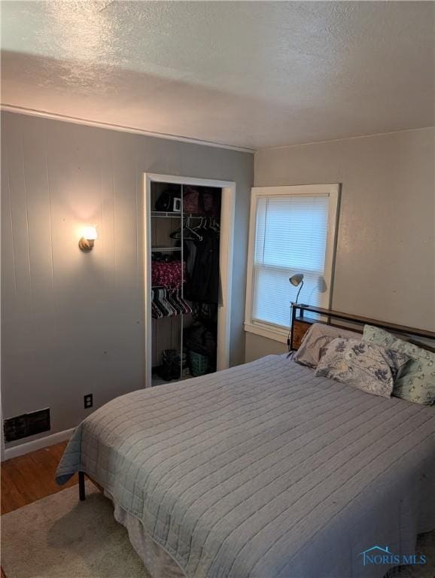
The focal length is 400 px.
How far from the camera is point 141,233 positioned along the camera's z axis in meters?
3.43

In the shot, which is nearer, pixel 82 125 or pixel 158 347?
pixel 82 125

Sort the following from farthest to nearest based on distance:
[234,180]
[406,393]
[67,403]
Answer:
[234,180] → [67,403] → [406,393]

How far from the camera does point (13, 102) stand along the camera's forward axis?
8.25 ft

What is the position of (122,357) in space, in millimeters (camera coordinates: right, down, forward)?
(-824, 589, 3482)

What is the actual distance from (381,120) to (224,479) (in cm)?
239

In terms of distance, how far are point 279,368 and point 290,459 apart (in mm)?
1201

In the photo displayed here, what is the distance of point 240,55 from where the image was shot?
160 centimetres

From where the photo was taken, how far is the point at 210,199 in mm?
4316

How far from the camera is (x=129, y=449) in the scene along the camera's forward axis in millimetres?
2082

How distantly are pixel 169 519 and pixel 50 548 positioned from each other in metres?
0.90

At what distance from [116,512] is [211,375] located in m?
1.08

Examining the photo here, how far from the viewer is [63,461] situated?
7.84 feet

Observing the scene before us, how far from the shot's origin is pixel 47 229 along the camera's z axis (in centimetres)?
292

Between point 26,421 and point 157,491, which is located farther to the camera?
point 26,421

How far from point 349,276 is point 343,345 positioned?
0.67 meters

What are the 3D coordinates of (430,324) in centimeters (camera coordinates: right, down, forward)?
(155, 26, 292)

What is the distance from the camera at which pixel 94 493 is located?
2.62m

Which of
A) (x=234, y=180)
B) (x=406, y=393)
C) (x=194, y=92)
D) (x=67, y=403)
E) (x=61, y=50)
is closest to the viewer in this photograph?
(x=61, y=50)

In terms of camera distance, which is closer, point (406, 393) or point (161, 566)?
point (161, 566)

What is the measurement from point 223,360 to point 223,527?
2.71 metres

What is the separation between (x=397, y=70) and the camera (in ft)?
5.66

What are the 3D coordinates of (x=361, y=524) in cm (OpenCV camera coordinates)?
(61, 99, 170)
